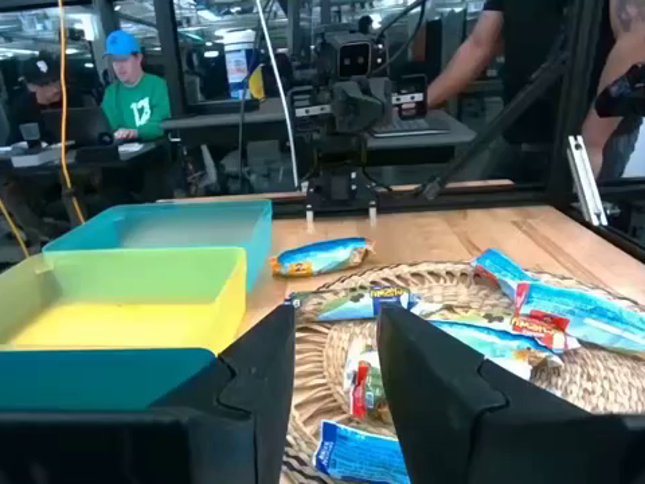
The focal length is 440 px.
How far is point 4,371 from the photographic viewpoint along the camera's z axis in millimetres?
301

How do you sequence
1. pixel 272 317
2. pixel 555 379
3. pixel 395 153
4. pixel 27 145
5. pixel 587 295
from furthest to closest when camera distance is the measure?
pixel 27 145 > pixel 395 153 > pixel 587 295 > pixel 555 379 > pixel 272 317

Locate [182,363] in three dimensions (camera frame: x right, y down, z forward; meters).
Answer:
(-0.097, 0.084, 0.292)

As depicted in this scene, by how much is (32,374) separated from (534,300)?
1.355 feet

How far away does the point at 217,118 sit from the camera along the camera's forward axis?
108.0 cm

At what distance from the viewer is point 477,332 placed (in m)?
0.365

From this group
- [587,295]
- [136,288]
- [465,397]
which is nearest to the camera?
[465,397]

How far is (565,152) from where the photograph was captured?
0.710m

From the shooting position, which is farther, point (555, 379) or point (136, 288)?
point (136, 288)

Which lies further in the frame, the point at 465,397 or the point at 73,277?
the point at 73,277

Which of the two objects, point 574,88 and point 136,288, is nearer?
point 136,288

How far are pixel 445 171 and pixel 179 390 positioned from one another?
2.371 feet

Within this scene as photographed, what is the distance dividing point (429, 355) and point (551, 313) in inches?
13.92

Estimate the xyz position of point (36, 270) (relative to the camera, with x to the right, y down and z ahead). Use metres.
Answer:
(-0.325, 0.033, 0.474)

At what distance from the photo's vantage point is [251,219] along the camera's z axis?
65.7cm

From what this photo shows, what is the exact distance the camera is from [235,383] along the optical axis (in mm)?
64

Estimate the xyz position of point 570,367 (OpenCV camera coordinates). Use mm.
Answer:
(198, 101, 356)

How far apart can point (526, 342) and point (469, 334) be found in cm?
4.3

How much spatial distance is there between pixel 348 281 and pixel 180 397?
1.519 feet

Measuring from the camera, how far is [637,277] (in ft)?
1.641

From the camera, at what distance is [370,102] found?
0.514 m

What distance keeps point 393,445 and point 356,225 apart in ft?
1.524

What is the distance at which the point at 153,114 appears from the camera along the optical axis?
237.6 cm
